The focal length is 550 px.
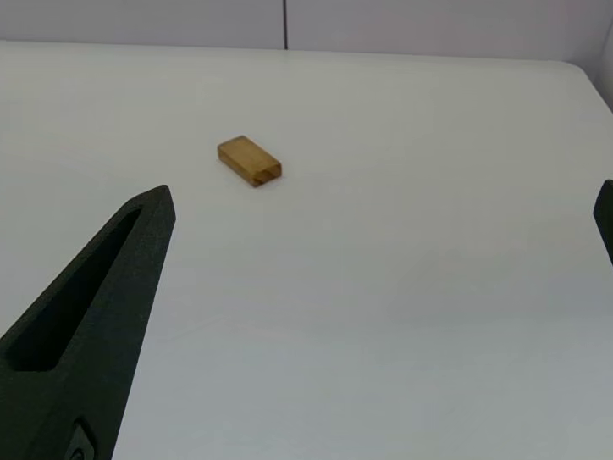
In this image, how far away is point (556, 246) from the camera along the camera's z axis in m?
0.377

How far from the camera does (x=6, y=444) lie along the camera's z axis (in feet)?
0.218

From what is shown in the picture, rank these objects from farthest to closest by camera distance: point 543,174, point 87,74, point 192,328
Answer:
point 87,74 → point 543,174 → point 192,328

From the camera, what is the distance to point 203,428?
0.902 feet

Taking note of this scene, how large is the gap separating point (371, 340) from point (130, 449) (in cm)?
13.8

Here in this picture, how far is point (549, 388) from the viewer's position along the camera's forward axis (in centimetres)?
28.7

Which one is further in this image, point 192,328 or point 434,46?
point 434,46

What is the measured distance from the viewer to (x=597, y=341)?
31.0 cm

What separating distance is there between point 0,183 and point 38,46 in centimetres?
30.8

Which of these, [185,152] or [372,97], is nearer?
[185,152]

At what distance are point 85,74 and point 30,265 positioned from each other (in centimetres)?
31.4

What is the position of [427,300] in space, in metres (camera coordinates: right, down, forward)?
(0.076, 0.044, 0.339)

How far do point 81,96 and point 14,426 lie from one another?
1.838 feet

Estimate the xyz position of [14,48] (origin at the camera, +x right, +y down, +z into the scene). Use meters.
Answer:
(-0.352, -0.219, 0.672)

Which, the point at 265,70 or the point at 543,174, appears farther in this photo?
the point at 265,70

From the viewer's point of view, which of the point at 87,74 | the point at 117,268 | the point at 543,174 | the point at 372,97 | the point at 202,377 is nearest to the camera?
the point at 117,268

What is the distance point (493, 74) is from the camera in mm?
606

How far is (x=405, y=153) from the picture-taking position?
474 mm

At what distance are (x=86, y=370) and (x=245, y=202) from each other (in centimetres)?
34.3

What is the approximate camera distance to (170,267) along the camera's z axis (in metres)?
0.367

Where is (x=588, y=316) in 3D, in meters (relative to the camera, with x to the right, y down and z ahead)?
(0.173, 0.053, 0.326)

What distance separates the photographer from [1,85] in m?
0.592

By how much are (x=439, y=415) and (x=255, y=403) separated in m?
0.095
